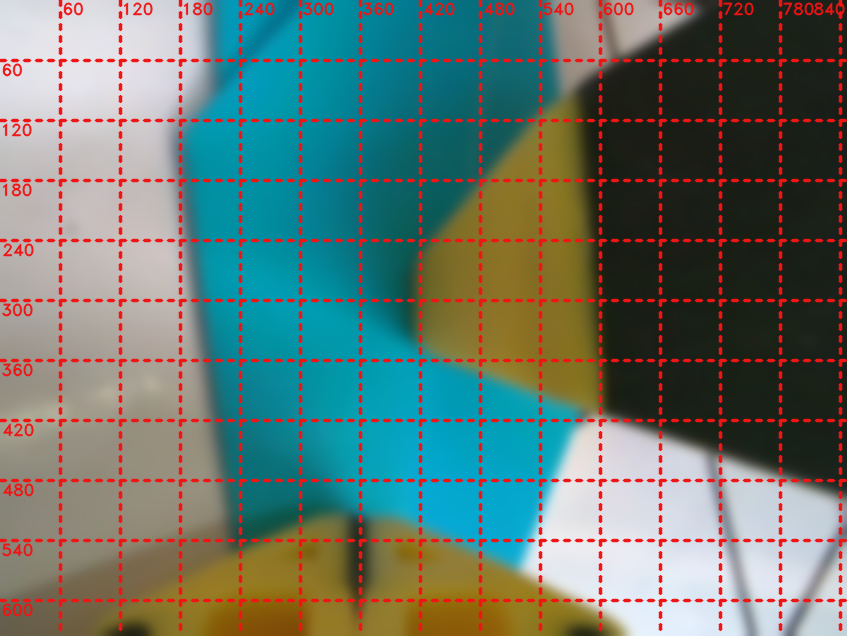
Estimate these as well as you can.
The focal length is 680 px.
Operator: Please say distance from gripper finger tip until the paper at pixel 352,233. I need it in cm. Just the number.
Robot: 5
